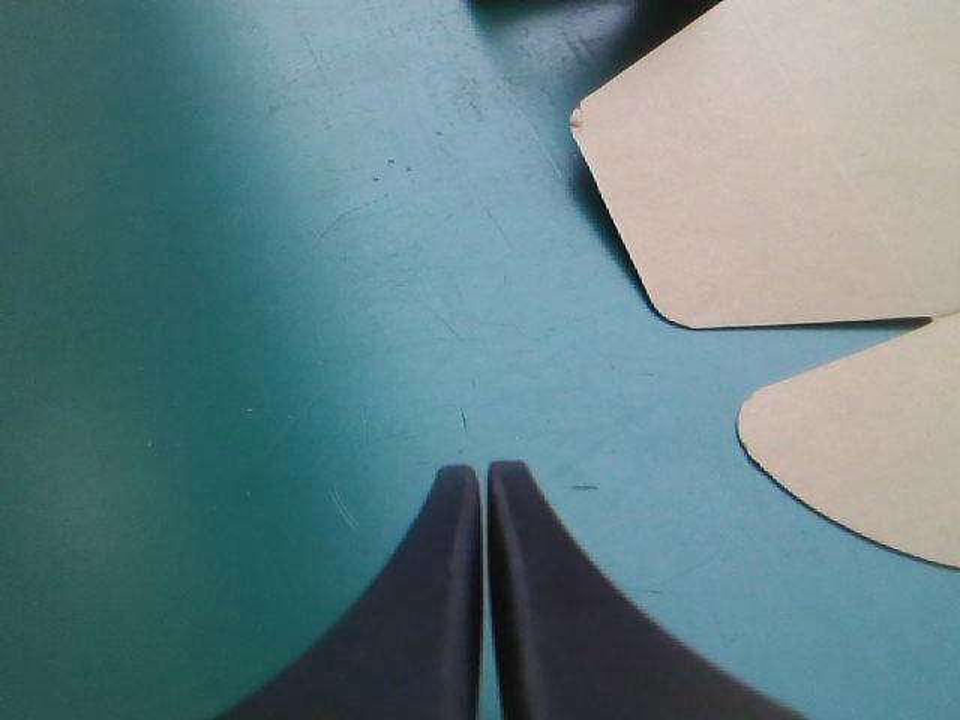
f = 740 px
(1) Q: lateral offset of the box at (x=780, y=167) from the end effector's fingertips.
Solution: Right 122 millimetres
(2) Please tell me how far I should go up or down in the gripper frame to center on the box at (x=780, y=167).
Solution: Up 25 millimetres
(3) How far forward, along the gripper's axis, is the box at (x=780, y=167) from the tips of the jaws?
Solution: 198 millimetres
